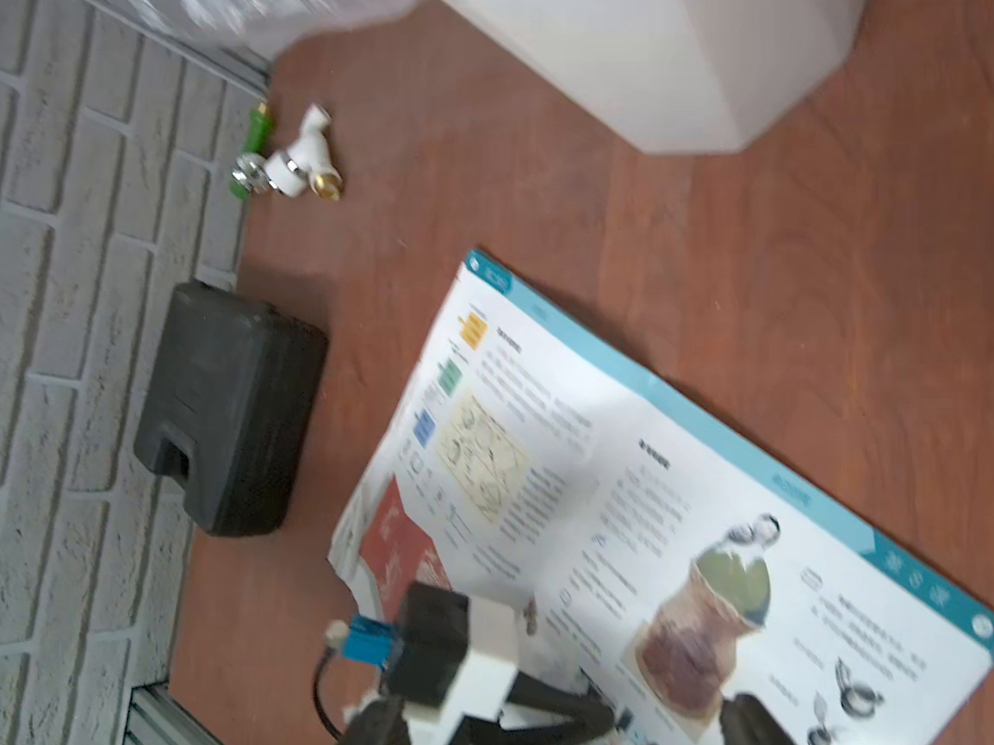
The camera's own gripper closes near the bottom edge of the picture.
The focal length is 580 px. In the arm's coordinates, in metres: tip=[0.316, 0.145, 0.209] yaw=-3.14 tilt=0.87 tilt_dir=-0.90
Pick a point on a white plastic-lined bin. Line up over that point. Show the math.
White plastic-lined bin: at (705, 29)
Where the gripper would land: (850, 601)
Error right in the image ≈ -0.017 m
Error up in the image ≈ 0.205 m
Image right, in the arm's axes = (cos(yaw), sin(yaw)) = (cos(-3.14), sin(-3.14)) = (-1.000, -0.002)
Image up, in the arm's axes = (-sin(yaw), cos(yaw)) = (0.002, -1.000)
Move = error right × image right + error up × image up = -0.017 × (-1.000, -0.002) + 0.205 × (0.002, -1.000) = (0.017, -0.205) m
Goal = tip + move = (0.316, 0.145) + (0.017, -0.205) = (0.333, -0.060) m
Distance to move = √(0.017² + (-0.205)²) = 0.206 m
Lined up to begin with (within 0.02 m)? 0.206 ≥ 0.02, so no
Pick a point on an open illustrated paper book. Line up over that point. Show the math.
Open illustrated paper book: at (661, 521)
Where the gripper would land: (850, 601)
Error right in the image ≈ -0.093 m
Error up in the image ≈ 0.032 m
Image right, in the arm's axes = (cos(yaw), sin(yaw)) = (cos(-3.14), sin(-3.14)) = (-1.000, -0.002)
Image up, in the arm's axes = (-sin(yaw), cos(yaw)) = (0.002, -1.000)
Move = error right × image right + error up × image up = -0.093 × (-1.000, -0.002) + 0.032 × (0.002, -1.000) = (0.093, -0.032) m
Goal = tip + move = (0.316, 0.145) + (0.093, -0.032) = (0.409, 0.113) m
Distance to move = √(0.093² + (-0.032)²) = 0.098 m
Lined up to begin with (within 0.02 m)? 0.098 ≥ 0.02, so no
